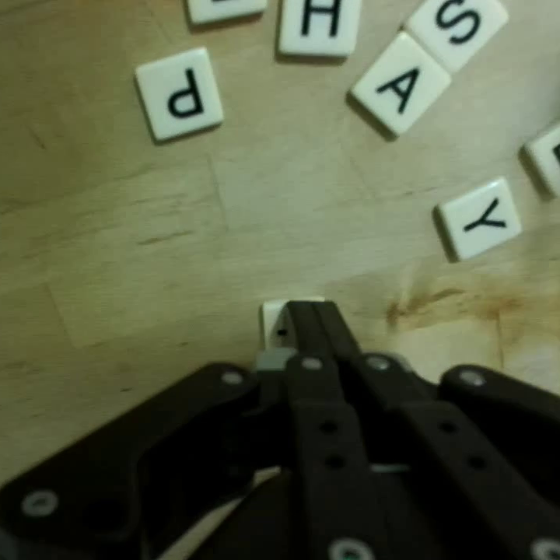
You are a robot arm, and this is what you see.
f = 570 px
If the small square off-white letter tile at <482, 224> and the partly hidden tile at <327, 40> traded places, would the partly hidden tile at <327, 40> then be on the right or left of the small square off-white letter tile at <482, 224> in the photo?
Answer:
Right
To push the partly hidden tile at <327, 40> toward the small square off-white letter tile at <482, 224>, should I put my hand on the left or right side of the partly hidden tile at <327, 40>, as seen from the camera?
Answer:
Left
